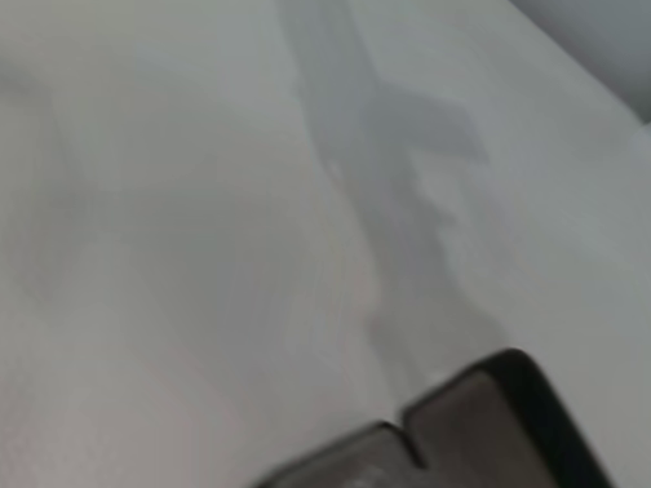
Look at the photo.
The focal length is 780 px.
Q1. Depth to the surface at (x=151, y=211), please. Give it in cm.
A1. 27.9 centimetres

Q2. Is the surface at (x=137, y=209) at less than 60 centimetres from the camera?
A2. Yes

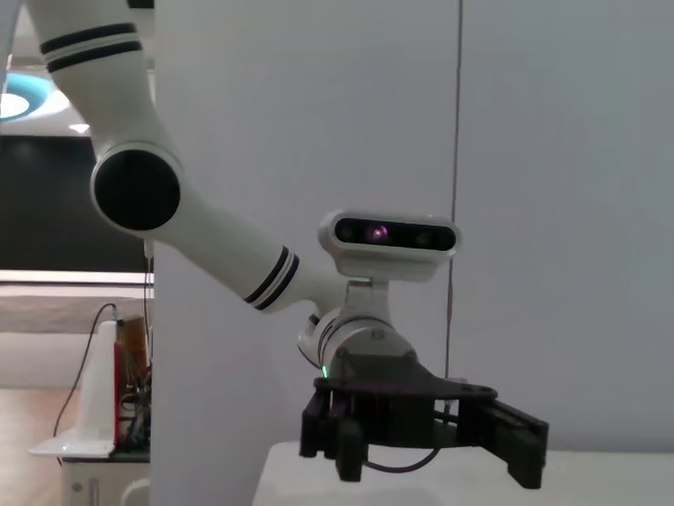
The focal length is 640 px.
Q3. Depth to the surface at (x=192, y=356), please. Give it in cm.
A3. 83.7 centimetres

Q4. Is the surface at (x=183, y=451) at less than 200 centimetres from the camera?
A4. Yes

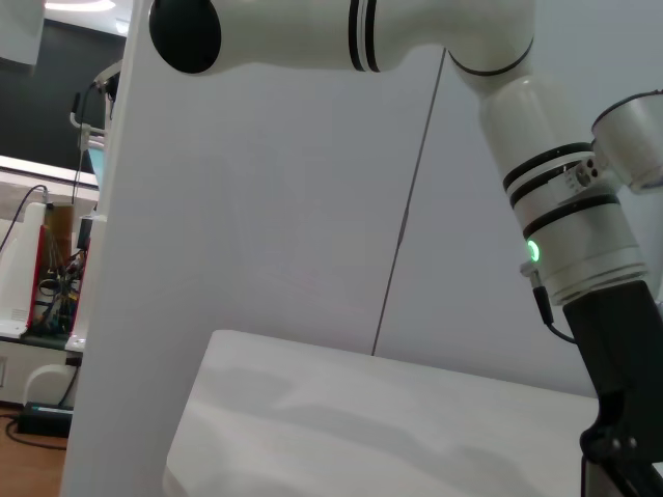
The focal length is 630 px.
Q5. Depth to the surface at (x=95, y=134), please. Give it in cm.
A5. 329.7 centimetres

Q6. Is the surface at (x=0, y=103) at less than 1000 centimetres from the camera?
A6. Yes

